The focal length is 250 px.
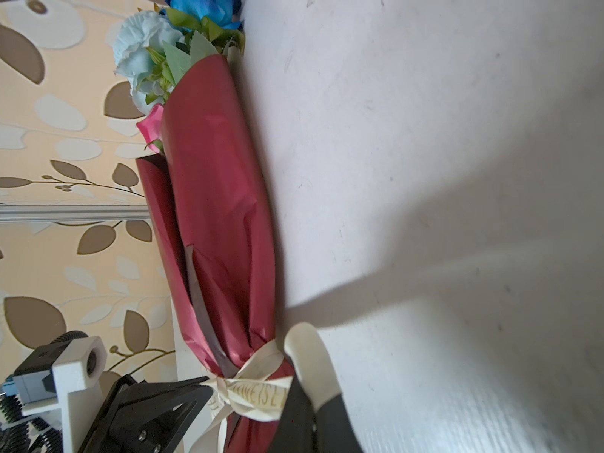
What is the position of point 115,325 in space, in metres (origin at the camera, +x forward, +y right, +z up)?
(0.716, -0.502, -0.251)

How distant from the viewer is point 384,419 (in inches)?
4.70

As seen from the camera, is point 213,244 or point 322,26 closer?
point 322,26

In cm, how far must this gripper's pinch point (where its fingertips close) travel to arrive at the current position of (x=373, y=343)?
4.1

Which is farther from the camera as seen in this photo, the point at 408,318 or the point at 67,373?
the point at 67,373

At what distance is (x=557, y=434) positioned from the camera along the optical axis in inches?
2.68

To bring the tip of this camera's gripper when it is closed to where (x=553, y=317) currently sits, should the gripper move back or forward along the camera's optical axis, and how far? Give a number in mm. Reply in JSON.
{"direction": "back", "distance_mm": 28}

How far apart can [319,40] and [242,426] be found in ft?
0.82

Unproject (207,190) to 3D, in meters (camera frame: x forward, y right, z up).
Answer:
(0.205, -0.074, 0.027)

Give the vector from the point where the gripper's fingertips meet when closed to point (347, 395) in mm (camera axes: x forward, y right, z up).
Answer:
(44, 22, -38)

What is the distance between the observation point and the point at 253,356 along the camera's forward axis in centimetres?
18.0

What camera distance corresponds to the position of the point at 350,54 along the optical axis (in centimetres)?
12.2

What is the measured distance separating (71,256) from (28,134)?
1.150ft

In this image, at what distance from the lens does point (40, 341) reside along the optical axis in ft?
2.10

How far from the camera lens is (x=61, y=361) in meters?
0.22

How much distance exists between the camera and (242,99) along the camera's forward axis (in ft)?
0.80

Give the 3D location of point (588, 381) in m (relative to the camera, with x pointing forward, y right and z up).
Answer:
(0.062, 0.074, -0.037)

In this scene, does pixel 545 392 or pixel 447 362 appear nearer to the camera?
pixel 545 392

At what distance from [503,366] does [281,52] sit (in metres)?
0.20

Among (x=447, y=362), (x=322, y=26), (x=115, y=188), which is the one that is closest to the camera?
(x=447, y=362)

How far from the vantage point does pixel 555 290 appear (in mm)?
66

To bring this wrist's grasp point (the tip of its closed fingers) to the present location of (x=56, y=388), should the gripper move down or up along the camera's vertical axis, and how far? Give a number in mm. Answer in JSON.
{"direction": "down", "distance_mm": 75}

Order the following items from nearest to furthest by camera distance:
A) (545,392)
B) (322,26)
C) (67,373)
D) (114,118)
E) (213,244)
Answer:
(545,392), (322,26), (213,244), (67,373), (114,118)

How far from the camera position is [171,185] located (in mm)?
232

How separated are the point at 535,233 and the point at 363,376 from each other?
0.10 m

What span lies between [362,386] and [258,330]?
81 mm

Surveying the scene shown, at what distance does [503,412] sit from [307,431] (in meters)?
0.07
